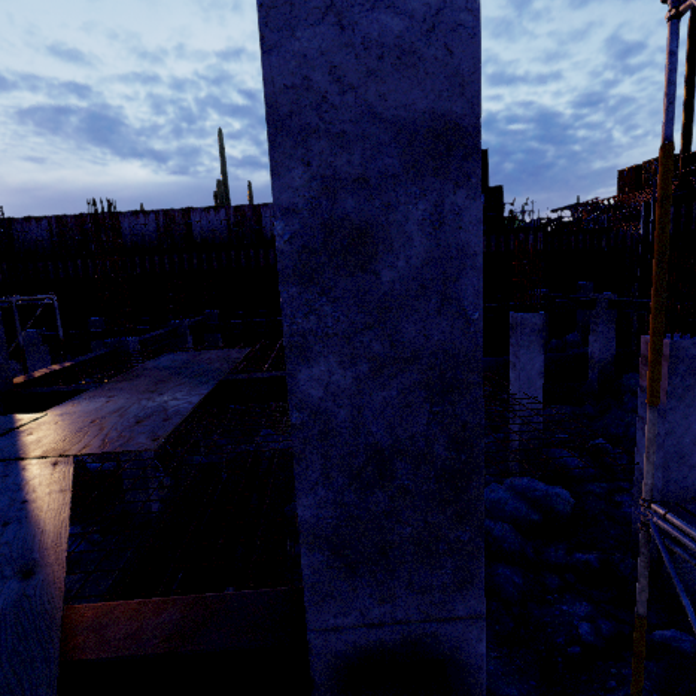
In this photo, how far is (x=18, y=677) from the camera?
158 centimetres

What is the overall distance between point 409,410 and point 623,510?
35.6 ft

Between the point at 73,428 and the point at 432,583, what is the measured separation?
13.4 ft

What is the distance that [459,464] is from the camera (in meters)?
1.52

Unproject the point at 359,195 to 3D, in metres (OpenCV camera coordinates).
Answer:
(0.03, -0.43, 1.38)

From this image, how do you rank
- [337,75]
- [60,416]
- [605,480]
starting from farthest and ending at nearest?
1. [605,480]
2. [60,416]
3. [337,75]

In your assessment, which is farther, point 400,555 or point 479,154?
point 400,555

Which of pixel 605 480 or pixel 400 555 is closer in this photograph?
pixel 400 555

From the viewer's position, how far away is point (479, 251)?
143cm

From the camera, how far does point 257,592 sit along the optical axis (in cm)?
201

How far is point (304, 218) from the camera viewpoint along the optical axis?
1.38 m

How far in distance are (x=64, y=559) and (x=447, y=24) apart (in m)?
2.72

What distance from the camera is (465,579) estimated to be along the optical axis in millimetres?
1579

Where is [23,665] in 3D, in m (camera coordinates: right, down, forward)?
(-1.15, 1.13, 1.63)

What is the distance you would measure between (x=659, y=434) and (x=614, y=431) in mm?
7986

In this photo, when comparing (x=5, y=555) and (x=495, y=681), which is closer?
(x=5, y=555)

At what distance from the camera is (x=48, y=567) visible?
2.23m

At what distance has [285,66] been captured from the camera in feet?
4.33

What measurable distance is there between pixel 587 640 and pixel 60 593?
271 inches

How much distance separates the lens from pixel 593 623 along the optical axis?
22.0 feet

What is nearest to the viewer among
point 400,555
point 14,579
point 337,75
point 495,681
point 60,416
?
point 337,75

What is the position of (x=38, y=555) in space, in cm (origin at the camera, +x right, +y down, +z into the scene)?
(-156, 105, 234)

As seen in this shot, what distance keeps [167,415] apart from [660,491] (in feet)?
23.1
